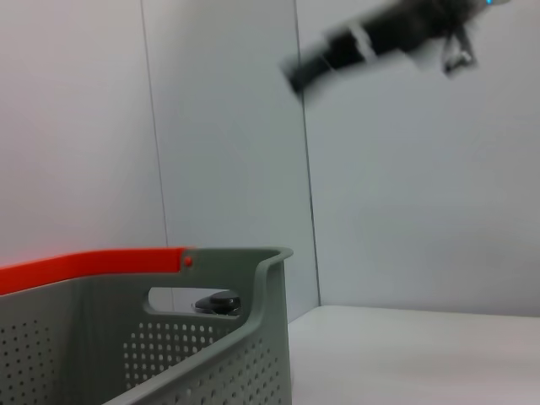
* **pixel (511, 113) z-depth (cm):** 77.2
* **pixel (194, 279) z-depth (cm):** 47.5
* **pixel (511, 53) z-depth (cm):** 76.1
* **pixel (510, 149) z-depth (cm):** 77.9
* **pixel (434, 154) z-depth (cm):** 83.1
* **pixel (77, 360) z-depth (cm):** 50.3
